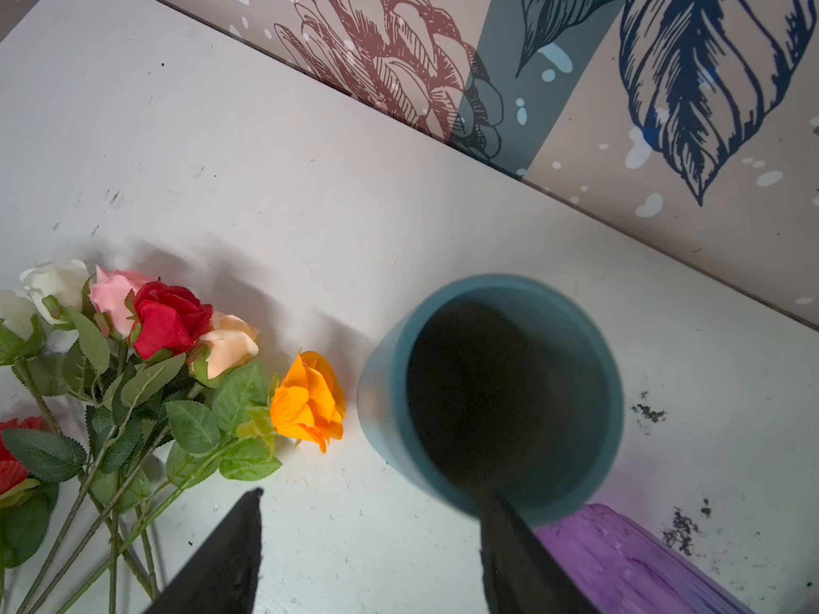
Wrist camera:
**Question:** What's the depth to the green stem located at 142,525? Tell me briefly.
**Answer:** That's 28.5 centimetres.

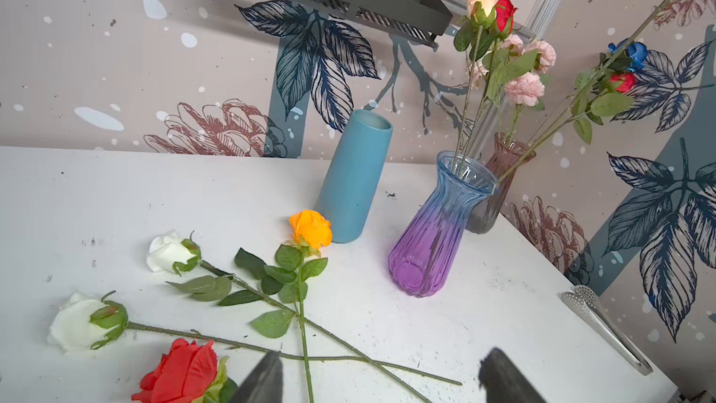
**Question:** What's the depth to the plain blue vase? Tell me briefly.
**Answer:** That's 50.6 centimetres.

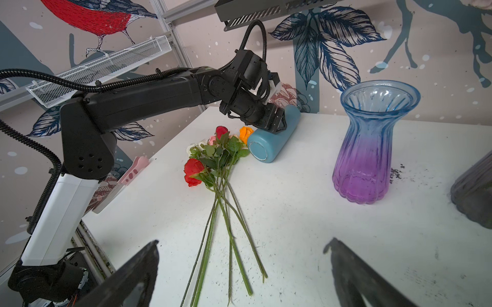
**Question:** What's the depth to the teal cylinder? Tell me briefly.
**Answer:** That's 48.6 centimetres.

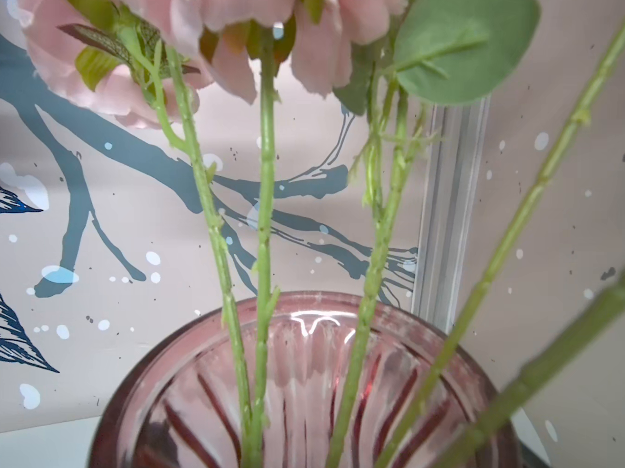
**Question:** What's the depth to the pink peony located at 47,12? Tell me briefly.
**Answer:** That's 11.0 centimetres.

